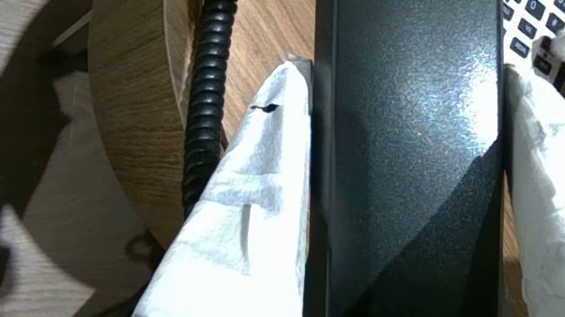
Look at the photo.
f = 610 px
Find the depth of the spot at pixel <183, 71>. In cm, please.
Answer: 26.7 centimetres
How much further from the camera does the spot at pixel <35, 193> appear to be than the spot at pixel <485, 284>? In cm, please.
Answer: 69.6 centimetres
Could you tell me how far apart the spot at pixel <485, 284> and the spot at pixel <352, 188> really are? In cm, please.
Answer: 2.6 centimetres
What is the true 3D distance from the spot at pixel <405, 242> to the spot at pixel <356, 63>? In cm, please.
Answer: 3.0 centimetres
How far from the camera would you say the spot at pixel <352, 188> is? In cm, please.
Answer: 10.0 centimetres
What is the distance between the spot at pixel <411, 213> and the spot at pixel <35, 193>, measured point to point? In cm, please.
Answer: 76.3 centimetres
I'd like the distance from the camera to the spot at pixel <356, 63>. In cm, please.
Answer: 10.2 centimetres
